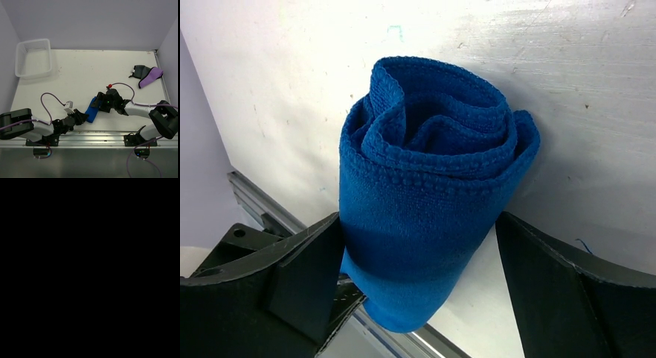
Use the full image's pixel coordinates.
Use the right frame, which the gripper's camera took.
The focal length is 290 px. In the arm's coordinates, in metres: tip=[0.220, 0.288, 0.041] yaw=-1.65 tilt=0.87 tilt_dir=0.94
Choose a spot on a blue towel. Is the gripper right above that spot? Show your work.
Blue towel: pixel (425, 194)
Spot straight below the gripper: (461, 197)
Error right in the picture ≈ 0.035 m, ignoring height (the point only appears left of the landing spot because of the viewpoint)
Error up in the picture ≈ 0.040 m
Picture right, in the arm's axes = (cos(yaw), sin(yaw)) = (cos(-1.65), sin(-1.65)) = (-0.079, -0.997)
Picture up, in the arm's axes = (-sin(yaw), cos(yaw)) = (0.997, -0.079)
Move = error right * picture right + error up * picture up = 0.035 * (-0.079, -0.997) + 0.040 * (0.997, -0.079) = (0.037, -0.038) m
Goal = tip + move = (0.220, 0.288) + (0.037, -0.038) = (0.257, 0.250) m
Distance to move = sqrt(0.037^2 + (-0.038)^2) = 0.053 m
Lined up (within 0.02 m)? 0.053 >= 0.02, so no
